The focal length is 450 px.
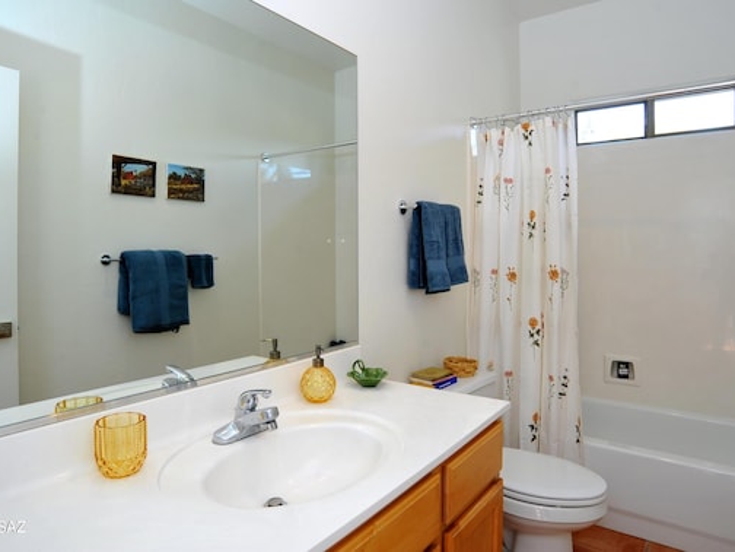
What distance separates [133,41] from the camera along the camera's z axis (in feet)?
3.45

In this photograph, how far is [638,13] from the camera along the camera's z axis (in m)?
2.59

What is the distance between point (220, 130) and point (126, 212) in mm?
356

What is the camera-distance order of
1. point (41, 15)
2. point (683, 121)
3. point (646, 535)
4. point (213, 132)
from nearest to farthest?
1. point (41, 15)
2. point (213, 132)
3. point (646, 535)
4. point (683, 121)

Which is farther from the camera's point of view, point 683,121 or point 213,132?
point 683,121

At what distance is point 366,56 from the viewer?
5.42ft

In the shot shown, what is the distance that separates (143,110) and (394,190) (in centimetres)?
97

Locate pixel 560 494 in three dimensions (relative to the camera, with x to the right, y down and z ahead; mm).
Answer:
(658, 742, 1521)

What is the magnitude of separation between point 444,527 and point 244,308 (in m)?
0.77

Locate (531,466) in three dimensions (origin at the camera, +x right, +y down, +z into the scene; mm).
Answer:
(629, 729, 1716)

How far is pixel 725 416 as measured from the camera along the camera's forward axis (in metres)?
2.37

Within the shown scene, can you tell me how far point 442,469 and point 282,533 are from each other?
0.45m

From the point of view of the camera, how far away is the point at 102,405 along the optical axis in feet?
3.14

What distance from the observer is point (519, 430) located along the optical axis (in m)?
2.08

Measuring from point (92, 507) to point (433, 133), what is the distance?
5.92 feet

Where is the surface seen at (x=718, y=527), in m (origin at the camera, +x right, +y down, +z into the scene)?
(1.44, 1.03, 1.82)

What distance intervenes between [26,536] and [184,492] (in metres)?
0.22

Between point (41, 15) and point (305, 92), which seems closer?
point (41, 15)

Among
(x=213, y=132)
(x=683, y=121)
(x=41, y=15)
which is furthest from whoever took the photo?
(x=683, y=121)

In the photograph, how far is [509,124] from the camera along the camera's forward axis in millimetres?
2278

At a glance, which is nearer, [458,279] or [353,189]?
[353,189]

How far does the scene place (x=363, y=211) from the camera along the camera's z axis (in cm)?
166

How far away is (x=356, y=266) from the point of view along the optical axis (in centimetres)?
165
